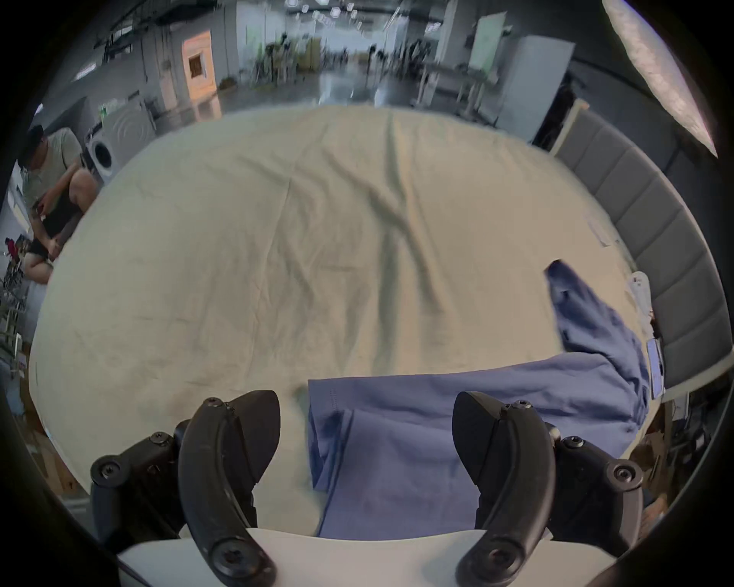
Query: I'd like the distance from the camera to the spot at pixel column 530, row 180. Reply in plain English.
Result: It's roughly 0.414 metres from the lens.
Query: How far off is the spot at pixel column 305, row 124 from whoever took this picture? Reply in plain English.
Result: Roughly 0.419 metres from the viewpoint.
Query: How far from the camera would you say the spot at pixel column 425, row 196 is? Reply in plain English.
Result: That's 0.296 metres.
Query: Please estimate how far the spot at pixel column 396, row 445 lies from the spot at pixel column 530, row 180. Reply in plain English.
Result: About 0.640 metres, straight-line.
Query: how far apart the spot at pixel column 304, row 156 and the spot at pixel column 330, row 211
Reply in plain English.
Result: It's about 0.168 metres.
Query: What's the distance from my viewpoint to the spot at pixel column 304, row 156? Reply in plain English.
Result: About 0.325 metres from the camera.
Query: Could you estimate how far the spot at pixel column 330, row 211 is from the camera? Reply in plain English.
Result: About 0.257 metres.
Query: Camera distance of the spot at pixel column 396, row 445? Reply in plain English.
Result: The camera is 0.143 metres from the spot at pixel column 396, row 445.
